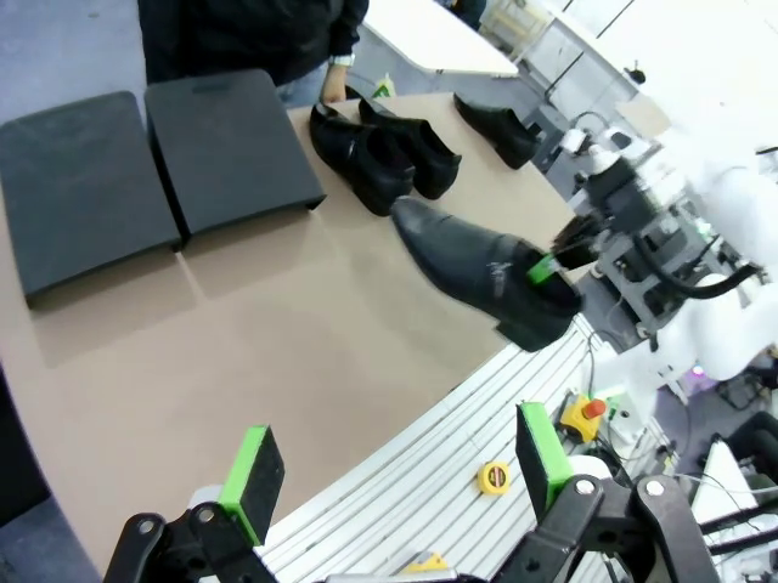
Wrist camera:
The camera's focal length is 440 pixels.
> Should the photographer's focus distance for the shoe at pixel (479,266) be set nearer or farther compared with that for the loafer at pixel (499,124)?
nearer
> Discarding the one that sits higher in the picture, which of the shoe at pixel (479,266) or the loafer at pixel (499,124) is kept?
the shoe
